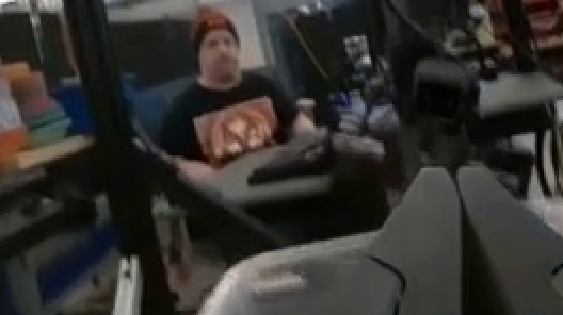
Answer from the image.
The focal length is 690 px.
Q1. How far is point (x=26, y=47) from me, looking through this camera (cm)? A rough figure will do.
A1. 410 cm

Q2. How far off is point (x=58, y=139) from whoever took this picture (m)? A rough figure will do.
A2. 3.62 m

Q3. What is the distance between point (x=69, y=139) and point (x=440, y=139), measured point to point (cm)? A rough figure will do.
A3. 327 cm

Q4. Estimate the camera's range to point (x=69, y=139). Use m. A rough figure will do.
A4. 3.66 m

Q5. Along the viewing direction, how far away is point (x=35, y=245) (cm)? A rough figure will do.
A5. 112 cm

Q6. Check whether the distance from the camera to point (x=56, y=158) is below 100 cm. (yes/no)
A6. no

